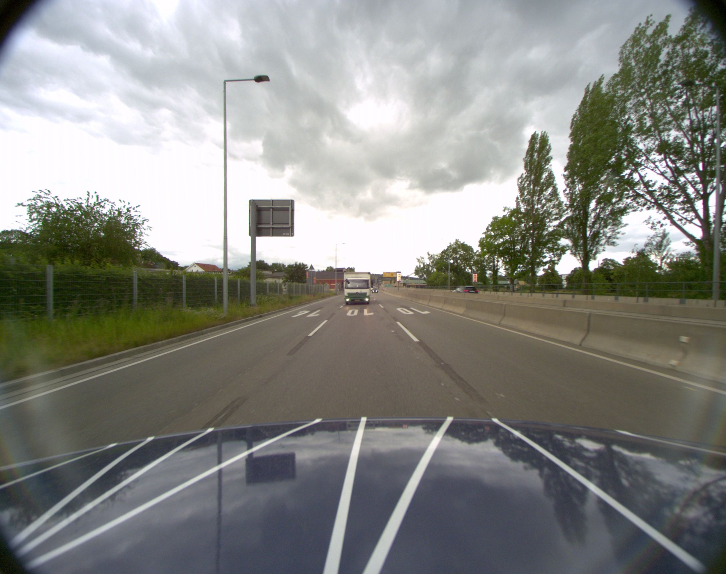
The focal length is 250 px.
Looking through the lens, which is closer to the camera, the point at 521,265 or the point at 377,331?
the point at 377,331

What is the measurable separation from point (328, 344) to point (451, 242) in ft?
193

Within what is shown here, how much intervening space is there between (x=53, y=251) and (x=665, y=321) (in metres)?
37.9

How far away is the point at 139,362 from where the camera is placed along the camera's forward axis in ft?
20.3

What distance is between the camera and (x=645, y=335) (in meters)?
4.78

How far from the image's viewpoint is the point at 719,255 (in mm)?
15827

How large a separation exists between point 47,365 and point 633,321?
38.5 ft

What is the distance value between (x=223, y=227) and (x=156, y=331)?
5.93m

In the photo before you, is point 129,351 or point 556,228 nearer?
point 129,351

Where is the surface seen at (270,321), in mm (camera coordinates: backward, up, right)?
(-13122, -1631, -4858)

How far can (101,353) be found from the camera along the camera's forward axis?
234 inches

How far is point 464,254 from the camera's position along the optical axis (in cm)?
6189

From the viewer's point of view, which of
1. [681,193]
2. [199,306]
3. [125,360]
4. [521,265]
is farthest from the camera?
[521,265]

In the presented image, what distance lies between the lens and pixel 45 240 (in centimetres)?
2241

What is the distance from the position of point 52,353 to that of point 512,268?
41.2 meters

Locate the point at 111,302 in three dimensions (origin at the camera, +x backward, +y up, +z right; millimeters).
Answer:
(-9835, -475, -9754)

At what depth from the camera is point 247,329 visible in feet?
35.2

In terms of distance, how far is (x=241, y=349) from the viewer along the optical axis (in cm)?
718

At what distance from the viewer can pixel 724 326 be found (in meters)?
3.97

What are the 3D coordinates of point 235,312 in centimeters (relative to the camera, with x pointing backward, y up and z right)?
(-1378, -122, -693)

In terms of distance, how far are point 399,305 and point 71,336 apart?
17.5 meters

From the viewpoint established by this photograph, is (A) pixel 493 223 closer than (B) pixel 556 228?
No

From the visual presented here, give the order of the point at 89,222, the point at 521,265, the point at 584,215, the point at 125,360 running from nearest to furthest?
the point at 125,360
the point at 584,215
the point at 89,222
the point at 521,265
